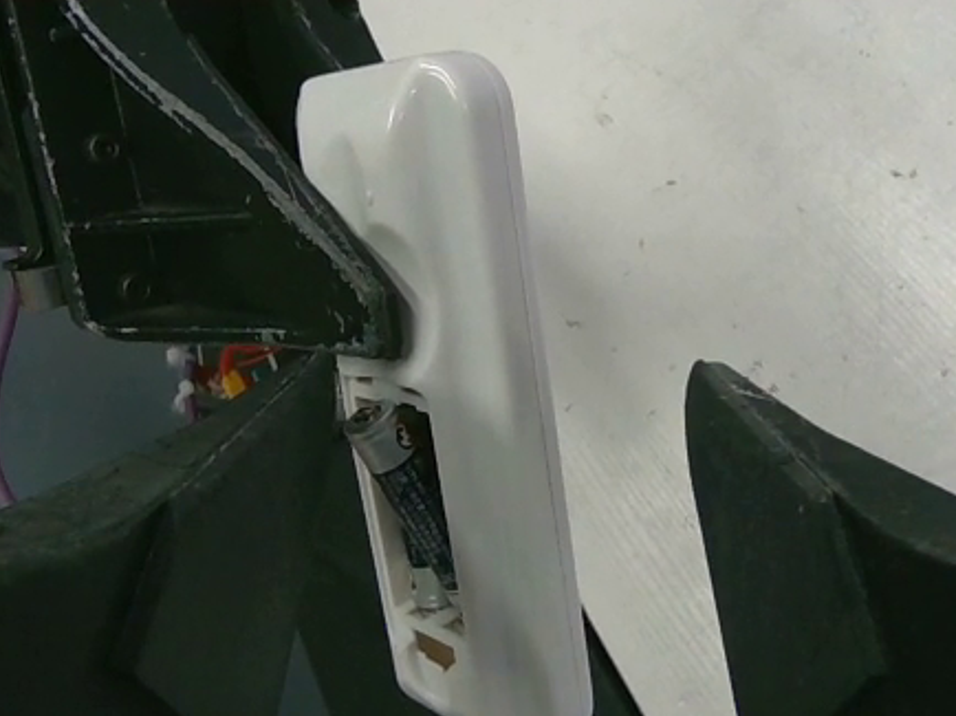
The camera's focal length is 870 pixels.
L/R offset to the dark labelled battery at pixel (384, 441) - 2 cm left
